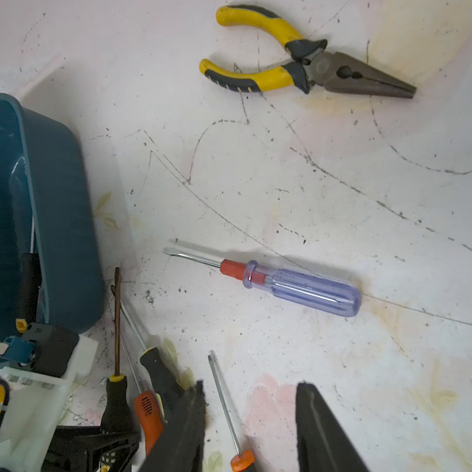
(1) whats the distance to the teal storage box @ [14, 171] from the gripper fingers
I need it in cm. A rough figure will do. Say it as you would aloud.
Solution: Forty-four centimetres
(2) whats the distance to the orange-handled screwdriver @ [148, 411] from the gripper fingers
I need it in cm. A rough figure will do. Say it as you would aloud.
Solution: Twenty-two centimetres
